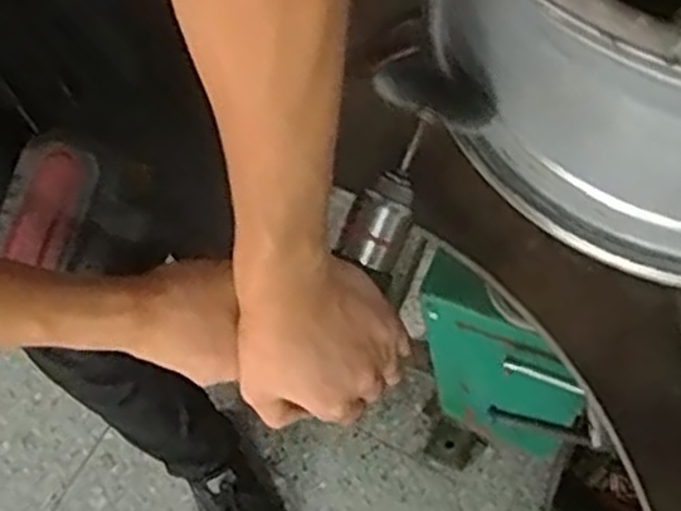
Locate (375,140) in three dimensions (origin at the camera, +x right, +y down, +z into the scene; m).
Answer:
(0.027, -0.083, 0.624)

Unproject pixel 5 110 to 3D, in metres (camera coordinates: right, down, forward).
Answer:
(-0.223, -0.097, 0.605)

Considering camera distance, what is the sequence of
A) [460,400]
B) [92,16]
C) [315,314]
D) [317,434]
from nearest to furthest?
[315,314]
[92,16]
[460,400]
[317,434]

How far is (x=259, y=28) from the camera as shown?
0.373 meters

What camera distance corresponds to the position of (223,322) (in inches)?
21.23

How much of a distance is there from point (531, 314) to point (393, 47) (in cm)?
23.7

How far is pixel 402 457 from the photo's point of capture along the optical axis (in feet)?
4.129

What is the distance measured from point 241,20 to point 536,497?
1001 millimetres

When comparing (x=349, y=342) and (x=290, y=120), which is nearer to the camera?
(x=290, y=120)

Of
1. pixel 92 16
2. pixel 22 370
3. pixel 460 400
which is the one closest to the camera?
pixel 92 16

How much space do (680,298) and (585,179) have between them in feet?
0.378

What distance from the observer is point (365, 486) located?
4.115ft

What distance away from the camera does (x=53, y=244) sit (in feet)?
1.847

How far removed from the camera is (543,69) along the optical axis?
1.570 feet

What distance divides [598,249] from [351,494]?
0.820 m

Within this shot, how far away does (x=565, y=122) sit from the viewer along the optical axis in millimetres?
492

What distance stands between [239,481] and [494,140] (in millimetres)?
786

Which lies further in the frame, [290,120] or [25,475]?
[25,475]

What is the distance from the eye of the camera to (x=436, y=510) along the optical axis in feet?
4.000

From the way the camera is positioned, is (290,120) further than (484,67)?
No

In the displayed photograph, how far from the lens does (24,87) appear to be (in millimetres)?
602

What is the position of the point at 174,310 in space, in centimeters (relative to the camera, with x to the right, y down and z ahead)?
(-9.9, 3.4, 52.7)

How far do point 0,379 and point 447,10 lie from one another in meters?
1.101
